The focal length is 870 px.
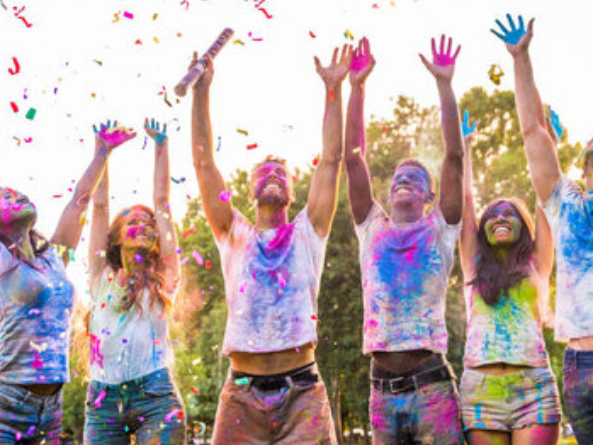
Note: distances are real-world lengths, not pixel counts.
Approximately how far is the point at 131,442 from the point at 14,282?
1351mm

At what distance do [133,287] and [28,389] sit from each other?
3.83 ft

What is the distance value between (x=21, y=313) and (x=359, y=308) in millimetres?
22454

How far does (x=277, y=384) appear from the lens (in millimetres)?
5375

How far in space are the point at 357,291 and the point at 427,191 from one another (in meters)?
20.5

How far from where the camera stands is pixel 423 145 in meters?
29.9

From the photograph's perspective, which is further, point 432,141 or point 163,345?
point 432,141

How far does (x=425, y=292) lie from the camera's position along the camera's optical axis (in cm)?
558

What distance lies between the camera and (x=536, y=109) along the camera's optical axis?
18.3 ft

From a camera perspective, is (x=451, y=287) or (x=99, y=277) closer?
(x=99, y=277)

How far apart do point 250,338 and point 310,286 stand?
52 cm

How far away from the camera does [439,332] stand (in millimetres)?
5550

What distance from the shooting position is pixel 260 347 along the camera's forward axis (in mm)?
5403

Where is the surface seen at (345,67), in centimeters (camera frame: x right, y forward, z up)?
(34, 601, 107)

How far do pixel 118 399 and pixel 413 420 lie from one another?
197 cm

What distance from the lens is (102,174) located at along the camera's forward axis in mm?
6720

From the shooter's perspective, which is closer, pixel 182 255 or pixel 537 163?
pixel 537 163

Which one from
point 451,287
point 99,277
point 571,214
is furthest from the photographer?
point 451,287

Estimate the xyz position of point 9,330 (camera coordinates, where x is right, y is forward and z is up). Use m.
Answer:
(-1.78, 5.42, -0.67)

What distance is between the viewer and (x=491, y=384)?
548cm

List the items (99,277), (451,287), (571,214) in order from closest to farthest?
(571,214) < (99,277) < (451,287)

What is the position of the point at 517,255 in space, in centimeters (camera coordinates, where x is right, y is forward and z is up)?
(150, 591, -23)

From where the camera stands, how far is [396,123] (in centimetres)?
3144
